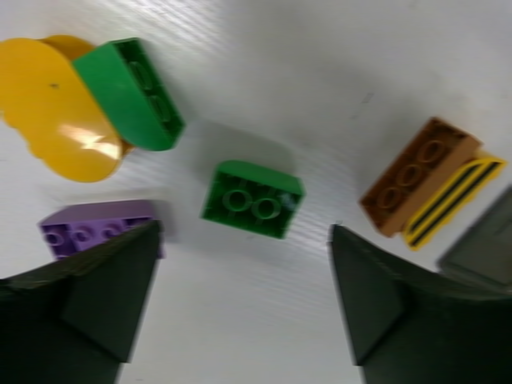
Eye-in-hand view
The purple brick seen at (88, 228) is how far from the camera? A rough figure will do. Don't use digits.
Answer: One hundred seventy-three millimetres.
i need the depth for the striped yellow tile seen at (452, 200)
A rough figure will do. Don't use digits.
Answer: One hundred fifty-nine millimetres.
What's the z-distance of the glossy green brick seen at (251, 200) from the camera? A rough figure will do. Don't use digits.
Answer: One hundred sixty-eight millimetres.
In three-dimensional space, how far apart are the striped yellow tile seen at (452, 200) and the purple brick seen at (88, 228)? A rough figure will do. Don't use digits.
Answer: One hundred ninety-four millimetres.
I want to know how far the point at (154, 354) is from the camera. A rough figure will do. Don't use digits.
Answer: Two hundred fifty-nine millimetres.
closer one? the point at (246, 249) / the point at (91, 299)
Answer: The point at (91, 299).
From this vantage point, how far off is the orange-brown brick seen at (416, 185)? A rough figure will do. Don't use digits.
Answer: One hundred sixty-three millimetres.
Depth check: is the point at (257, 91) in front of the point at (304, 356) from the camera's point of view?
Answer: Yes.
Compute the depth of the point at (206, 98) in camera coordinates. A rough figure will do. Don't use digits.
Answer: One hundred sixty millimetres.
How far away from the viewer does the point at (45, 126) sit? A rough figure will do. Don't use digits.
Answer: One hundred thirty-three millimetres.
